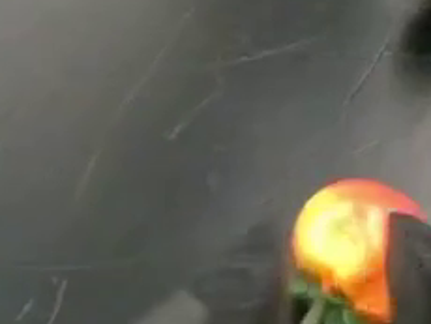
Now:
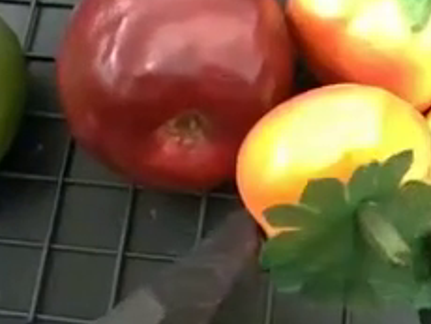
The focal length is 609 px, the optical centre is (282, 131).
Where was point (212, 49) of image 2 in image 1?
out of view
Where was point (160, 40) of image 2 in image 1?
out of view
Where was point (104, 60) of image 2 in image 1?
out of view
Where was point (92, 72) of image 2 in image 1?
out of view
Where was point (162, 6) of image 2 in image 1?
out of view
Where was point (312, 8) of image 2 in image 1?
out of view
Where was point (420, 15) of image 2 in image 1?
out of view
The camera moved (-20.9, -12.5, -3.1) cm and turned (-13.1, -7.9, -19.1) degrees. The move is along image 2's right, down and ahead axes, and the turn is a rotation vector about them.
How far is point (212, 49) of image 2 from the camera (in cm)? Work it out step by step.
Match in image 1: out of view, so can't triangulate
Depth by eye ≈ 17.5 cm
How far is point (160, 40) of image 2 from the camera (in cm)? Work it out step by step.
Match in image 1: out of view, so can't triangulate
Depth by eye ≈ 17.0 cm
